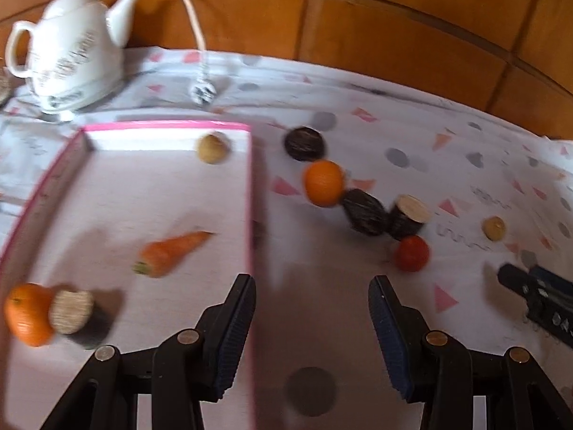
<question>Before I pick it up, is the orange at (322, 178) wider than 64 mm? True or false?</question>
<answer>false</answer>
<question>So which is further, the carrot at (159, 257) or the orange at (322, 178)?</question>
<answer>the orange</answer>
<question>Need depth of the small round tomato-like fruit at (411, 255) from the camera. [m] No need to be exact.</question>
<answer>0.21 m</answer>
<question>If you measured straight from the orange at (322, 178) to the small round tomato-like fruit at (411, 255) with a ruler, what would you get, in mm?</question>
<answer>94 mm</answer>
